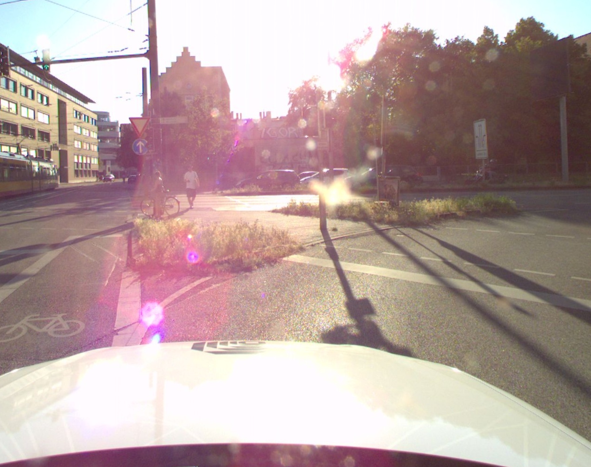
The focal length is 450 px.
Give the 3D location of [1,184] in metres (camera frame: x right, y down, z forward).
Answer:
(-19.50, -3.06, 27.17)

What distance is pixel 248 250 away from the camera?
8.31 metres

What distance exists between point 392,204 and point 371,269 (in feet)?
23.6

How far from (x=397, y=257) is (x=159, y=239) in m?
4.21

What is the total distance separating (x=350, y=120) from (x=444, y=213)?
29662mm

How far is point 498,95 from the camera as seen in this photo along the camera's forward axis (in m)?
43.5

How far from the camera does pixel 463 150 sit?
1608 inches

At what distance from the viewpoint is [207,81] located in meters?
75.0

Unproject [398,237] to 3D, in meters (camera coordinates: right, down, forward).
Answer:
(2.16, 0.03, 10.70)

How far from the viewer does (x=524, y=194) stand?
2162 cm

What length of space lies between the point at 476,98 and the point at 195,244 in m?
38.2

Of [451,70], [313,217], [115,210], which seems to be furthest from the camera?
[451,70]

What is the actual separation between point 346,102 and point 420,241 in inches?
1312

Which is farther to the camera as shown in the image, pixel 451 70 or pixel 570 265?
pixel 451 70

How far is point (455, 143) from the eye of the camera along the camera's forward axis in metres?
41.1

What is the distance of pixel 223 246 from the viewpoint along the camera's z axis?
8.13 metres

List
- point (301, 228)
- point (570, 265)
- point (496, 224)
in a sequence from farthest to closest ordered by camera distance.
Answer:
point (496, 224), point (301, 228), point (570, 265)

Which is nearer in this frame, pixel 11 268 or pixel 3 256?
pixel 11 268

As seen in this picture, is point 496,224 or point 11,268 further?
point 496,224

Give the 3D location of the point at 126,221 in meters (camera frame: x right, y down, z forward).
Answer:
(-5.59, -0.35, 14.23)

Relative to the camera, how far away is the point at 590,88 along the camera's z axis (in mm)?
44312

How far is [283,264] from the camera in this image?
7415 mm

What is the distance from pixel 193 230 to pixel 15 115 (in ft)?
241
